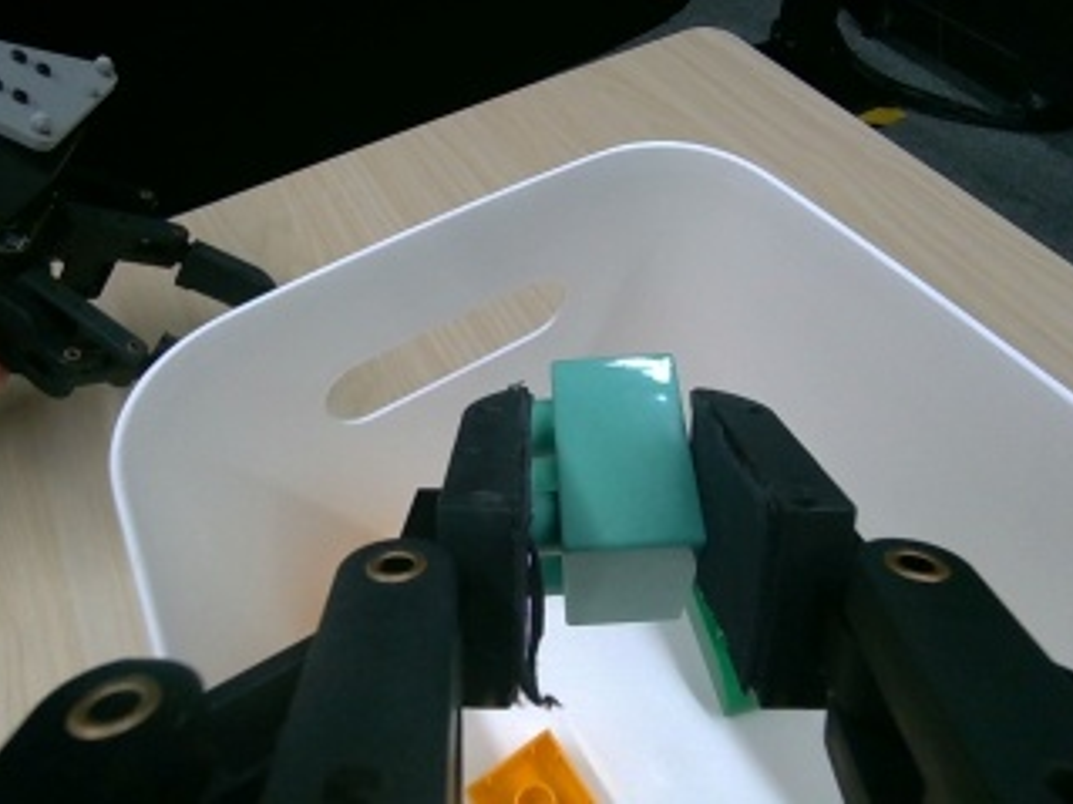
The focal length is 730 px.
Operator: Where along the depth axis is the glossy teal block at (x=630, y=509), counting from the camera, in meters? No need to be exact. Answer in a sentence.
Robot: Looking through the camera, the glossy teal block at (x=630, y=509) is about 0.09 meters away.
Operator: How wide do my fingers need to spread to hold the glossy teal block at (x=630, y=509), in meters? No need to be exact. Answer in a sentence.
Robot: The span of the glossy teal block at (x=630, y=509) from edge to edge is 0.02 meters.
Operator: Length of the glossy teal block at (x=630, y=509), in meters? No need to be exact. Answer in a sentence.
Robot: From one end to the other, the glossy teal block at (x=630, y=509) is roughly 0.04 meters.
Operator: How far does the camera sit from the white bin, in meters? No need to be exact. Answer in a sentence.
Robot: Seen from the camera, the white bin lies at a depth of 0.23 meters.
